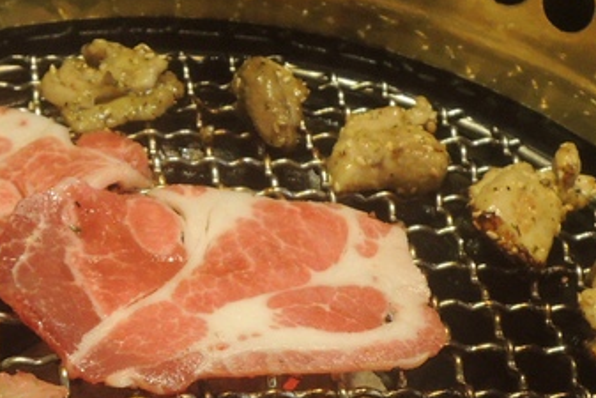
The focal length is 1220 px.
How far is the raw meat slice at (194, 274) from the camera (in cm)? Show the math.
Endpoints: (0, 285), (433, 304)
Actual size ≈ 11.3 cm
Apparent size = √((433 - 0)² + (304 - 285)²) = 433 px
Distance from the camera = focal length · actual size / apparent size = 1220 · 11.3 / 433 = 31.8 cm
